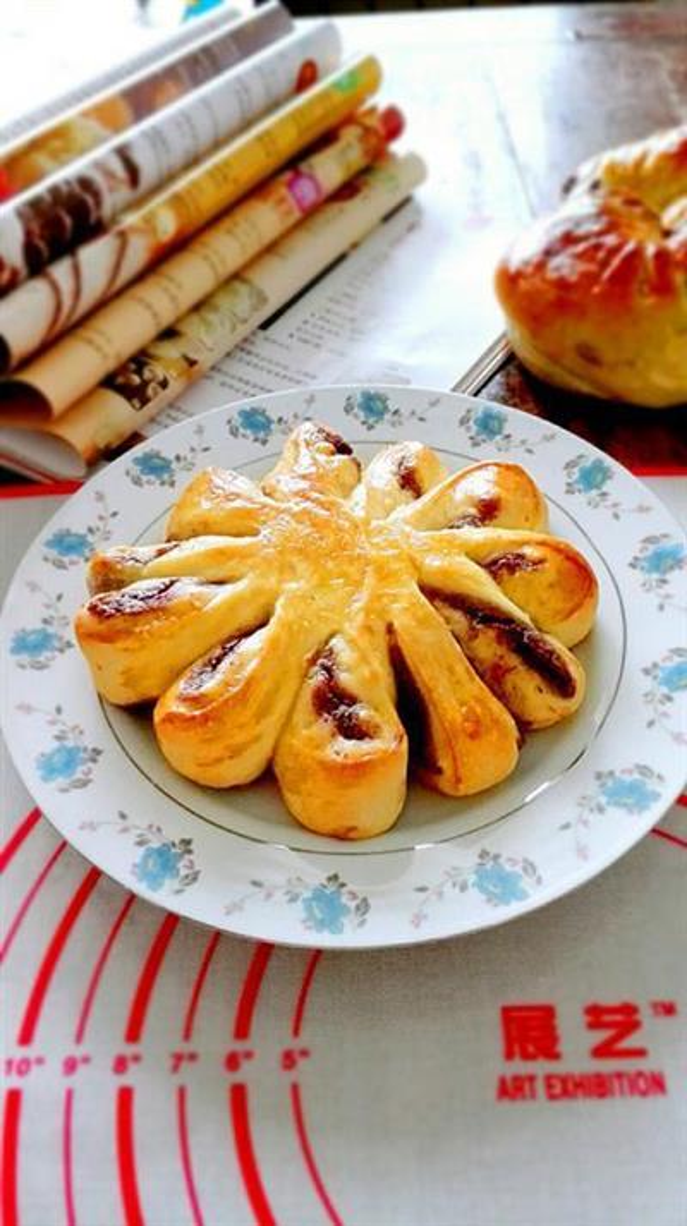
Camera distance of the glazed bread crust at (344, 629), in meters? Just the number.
0.518
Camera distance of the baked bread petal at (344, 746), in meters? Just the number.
0.488
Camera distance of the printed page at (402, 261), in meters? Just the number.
0.806
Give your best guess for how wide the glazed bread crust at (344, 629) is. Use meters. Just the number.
0.147
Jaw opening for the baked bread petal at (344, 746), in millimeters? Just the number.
35
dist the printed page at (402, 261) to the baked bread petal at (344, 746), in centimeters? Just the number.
37.2
